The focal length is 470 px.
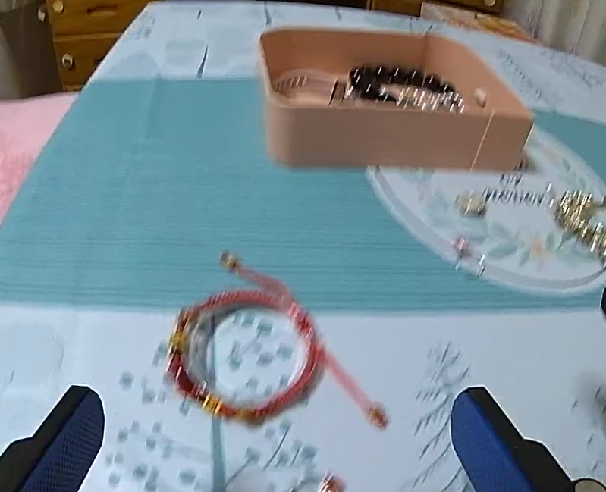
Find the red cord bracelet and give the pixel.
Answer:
(245, 351)

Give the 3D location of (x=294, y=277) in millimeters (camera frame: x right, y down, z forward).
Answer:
(-4, 15, 229)

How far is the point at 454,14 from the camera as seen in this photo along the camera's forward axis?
0.881m

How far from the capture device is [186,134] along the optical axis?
1.004 feet

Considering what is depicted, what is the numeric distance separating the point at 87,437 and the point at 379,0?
114.6 centimetres

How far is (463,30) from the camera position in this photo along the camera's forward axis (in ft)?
1.713

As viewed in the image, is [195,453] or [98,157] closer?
[195,453]

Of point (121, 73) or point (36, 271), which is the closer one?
point (36, 271)

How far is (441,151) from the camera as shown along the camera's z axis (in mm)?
293

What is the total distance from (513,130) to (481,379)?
17.3 cm

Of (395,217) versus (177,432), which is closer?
(177,432)

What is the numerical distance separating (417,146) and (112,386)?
0.224 m

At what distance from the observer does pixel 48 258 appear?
0.223 m

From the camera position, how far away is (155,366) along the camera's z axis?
0.189 m

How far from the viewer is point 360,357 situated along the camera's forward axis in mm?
202

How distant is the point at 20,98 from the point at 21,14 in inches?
9.73

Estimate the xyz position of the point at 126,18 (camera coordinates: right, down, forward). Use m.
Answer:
(-0.442, -0.590, 1.033)

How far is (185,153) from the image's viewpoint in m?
0.290
